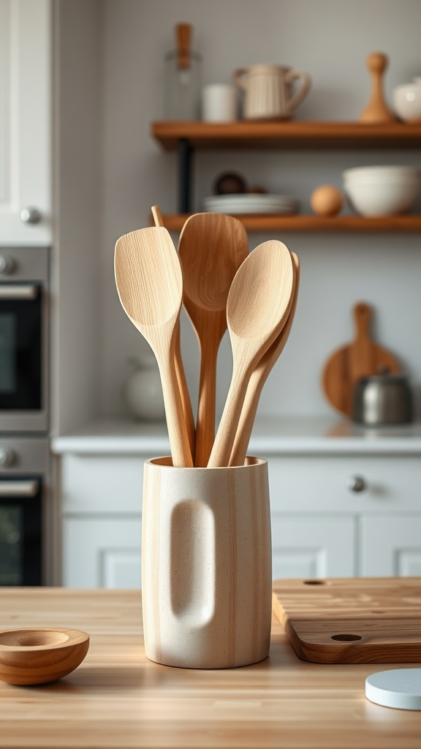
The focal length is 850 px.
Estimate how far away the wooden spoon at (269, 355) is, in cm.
69.9
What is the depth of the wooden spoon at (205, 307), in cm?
75.5
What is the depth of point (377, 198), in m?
2.377
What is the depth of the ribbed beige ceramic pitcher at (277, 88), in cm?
237.5
